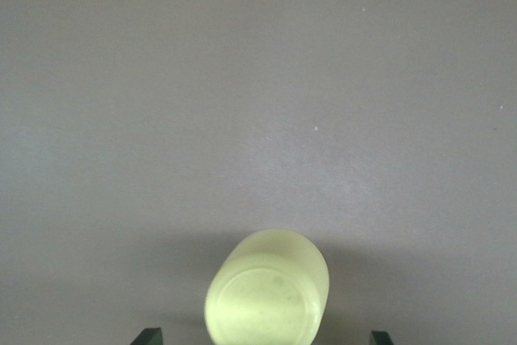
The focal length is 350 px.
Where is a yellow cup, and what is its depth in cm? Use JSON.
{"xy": [267, 296], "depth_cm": 16.7}
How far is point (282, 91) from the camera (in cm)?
25.2
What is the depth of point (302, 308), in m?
0.17
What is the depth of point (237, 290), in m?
0.17
